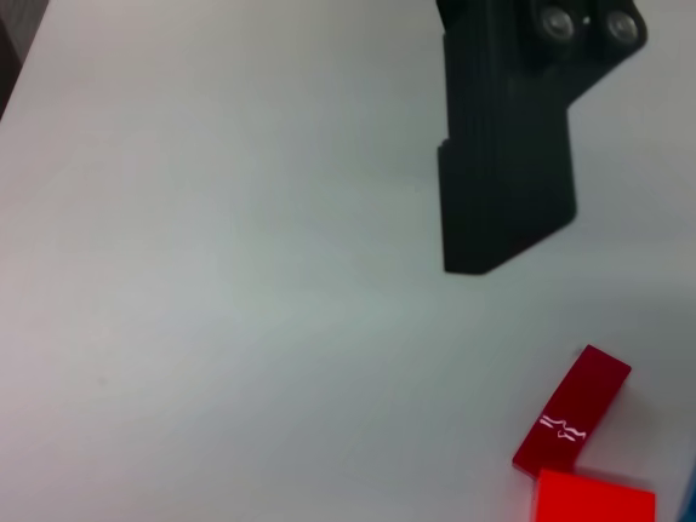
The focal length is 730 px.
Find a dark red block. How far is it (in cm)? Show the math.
Location: (570, 411)
Endpoints: (547, 402), (594, 429)
Size in the image = √((594 − 547)² + (429 − 402)²) = 54 px
Real size ≈ 1.6 cm
Depth = focal length × real size / size in the image = 730 × 1.6 / 54 = 21.6 cm
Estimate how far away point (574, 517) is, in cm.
20.0
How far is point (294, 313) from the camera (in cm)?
25.7
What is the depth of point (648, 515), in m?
0.198
